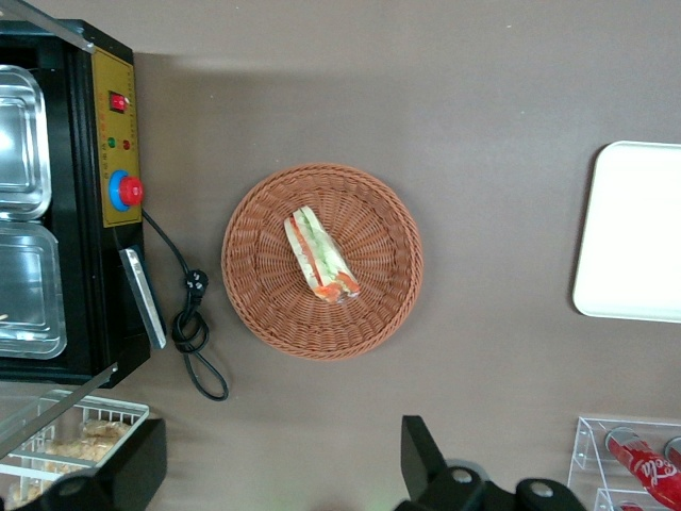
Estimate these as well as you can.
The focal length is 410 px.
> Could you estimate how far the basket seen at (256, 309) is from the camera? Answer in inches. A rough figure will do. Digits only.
25
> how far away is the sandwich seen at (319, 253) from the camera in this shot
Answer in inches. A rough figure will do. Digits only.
22
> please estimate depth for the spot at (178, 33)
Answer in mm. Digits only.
607
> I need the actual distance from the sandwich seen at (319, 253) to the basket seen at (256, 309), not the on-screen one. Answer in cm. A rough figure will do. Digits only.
15
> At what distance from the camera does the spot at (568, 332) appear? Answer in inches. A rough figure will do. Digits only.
26
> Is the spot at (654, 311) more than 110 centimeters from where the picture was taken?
Nope
